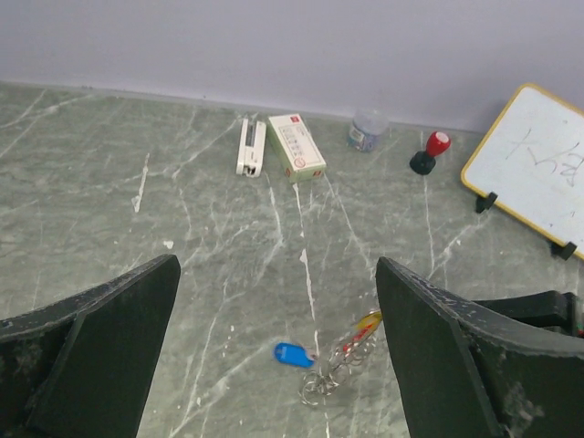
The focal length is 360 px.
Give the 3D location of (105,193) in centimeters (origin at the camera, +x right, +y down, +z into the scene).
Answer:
(-24.9, -3.7, 47.7)

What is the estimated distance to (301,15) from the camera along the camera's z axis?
0.529m

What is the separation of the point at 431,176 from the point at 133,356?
2.042 feet

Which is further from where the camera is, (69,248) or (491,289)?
(491,289)

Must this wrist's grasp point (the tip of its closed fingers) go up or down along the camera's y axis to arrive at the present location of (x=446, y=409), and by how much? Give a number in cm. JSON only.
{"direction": "down", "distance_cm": 2.4}

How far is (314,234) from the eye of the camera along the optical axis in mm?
516

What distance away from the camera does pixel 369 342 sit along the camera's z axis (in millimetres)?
446

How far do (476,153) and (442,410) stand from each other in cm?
62.4

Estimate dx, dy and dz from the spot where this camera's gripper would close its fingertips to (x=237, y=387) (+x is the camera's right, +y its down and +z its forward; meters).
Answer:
(-0.059, 0.161, 0.236)

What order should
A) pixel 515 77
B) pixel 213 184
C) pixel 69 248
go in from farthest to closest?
1. pixel 515 77
2. pixel 213 184
3. pixel 69 248

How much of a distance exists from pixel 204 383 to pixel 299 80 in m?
0.498

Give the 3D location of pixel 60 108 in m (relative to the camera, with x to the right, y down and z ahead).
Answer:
(-0.352, -0.173, 0.539)

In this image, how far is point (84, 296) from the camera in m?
0.099

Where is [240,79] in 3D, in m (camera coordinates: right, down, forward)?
(-0.087, -0.243, 0.612)

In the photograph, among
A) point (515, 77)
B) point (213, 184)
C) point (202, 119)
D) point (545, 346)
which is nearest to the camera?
point (545, 346)

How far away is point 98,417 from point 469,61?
0.723 meters

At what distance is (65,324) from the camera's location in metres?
0.079

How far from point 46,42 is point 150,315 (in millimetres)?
591

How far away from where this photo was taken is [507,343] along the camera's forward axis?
0.206 feet

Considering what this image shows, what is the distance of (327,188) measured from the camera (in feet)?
1.866

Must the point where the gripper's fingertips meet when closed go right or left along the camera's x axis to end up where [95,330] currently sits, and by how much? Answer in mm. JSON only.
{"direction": "left", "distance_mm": 51}

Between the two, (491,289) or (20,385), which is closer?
(20,385)

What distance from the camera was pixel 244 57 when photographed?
0.578 metres

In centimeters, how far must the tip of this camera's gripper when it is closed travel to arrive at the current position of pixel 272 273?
32.4

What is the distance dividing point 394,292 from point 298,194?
0.429 metres

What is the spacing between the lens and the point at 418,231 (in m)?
0.563

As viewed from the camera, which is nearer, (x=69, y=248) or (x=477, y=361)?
(x=477, y=361)
